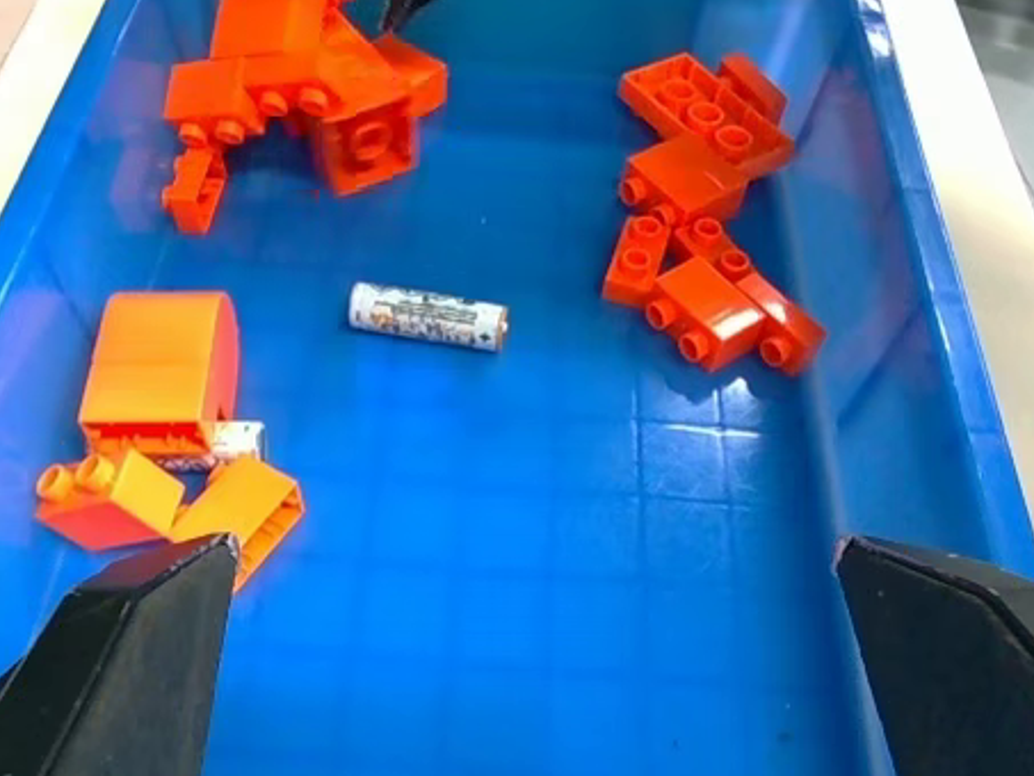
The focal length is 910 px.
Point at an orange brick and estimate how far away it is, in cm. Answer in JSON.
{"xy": [103, 505], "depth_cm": 21.0}
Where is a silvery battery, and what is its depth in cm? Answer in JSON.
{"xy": [416, 313], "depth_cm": 25.4}
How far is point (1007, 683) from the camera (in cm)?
7.2
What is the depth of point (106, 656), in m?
0.070
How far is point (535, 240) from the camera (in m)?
0.285
